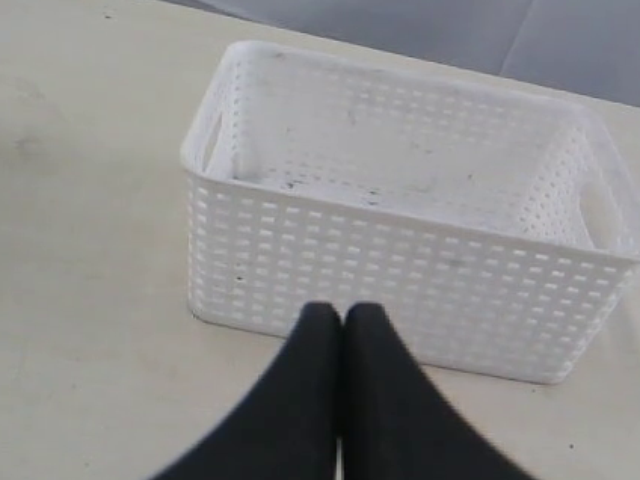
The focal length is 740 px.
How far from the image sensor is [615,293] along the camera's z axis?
332 millimetres

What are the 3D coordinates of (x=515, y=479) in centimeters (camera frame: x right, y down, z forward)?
(1.8, 2.2, 7.2)

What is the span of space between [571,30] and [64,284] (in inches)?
25.98

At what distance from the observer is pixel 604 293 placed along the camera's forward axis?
332mm

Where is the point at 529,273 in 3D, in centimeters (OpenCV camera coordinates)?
(9.1, 1.5, 32.7)

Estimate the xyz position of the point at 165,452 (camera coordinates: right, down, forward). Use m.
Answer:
(-0.063, 0.086, 0.316)

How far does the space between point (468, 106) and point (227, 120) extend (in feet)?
0.48

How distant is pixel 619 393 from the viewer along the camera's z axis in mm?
389

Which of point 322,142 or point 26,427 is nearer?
point 26,427

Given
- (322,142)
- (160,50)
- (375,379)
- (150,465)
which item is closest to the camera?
(375,379)

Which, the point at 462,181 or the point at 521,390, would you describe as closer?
the point at 521,390

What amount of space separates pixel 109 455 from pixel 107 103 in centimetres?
28.3

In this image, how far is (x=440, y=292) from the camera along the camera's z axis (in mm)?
341

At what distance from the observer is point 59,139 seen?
18.67 inches

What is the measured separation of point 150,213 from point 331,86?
0.427 feet

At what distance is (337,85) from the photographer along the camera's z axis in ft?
1.44

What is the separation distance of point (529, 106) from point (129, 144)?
0.25 m

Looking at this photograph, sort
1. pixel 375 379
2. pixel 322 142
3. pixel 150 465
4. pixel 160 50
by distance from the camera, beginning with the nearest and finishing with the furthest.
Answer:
1. pixel 375 379
2. pixel 150 465
3. pixel 322 142
4. pixel 160 50

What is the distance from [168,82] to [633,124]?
15.66 inches

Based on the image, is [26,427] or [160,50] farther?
[160,50]

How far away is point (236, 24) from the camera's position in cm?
66.0

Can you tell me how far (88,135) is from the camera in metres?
0.48

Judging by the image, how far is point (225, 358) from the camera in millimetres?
358
